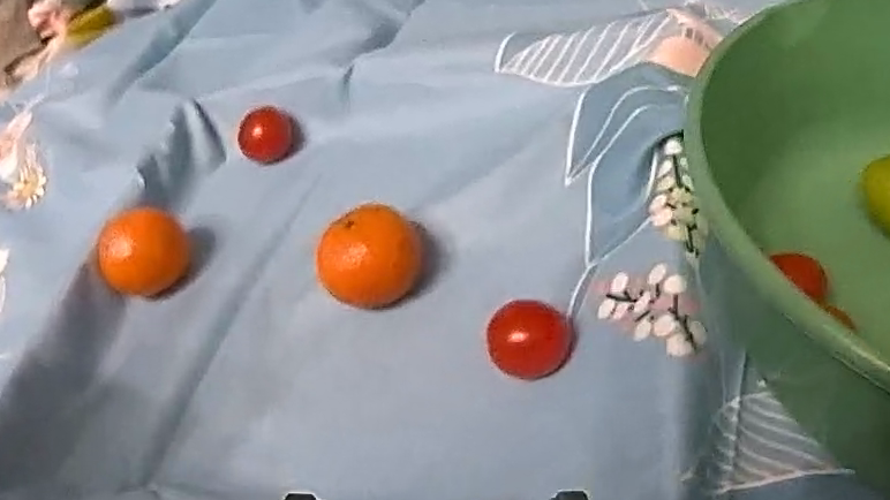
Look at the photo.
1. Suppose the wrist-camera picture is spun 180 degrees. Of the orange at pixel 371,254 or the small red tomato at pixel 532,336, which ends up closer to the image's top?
The small red tomato.
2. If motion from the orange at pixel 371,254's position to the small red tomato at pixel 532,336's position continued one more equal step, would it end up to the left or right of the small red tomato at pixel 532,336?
Right.
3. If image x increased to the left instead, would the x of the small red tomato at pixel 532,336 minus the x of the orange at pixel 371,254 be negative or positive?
Negative.
